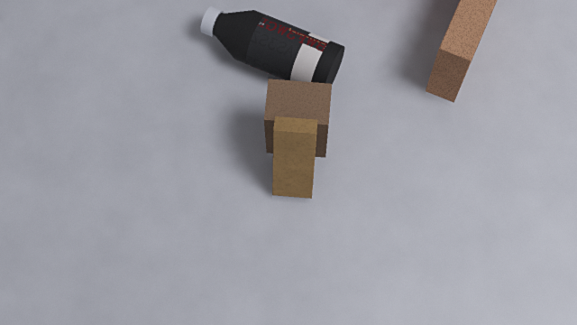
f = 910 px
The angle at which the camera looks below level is 69 deg.
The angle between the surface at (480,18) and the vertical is 90 deg.
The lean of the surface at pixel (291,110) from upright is 90 deg.
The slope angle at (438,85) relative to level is 90 deg.
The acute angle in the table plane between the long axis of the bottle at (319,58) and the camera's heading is 64 deg.
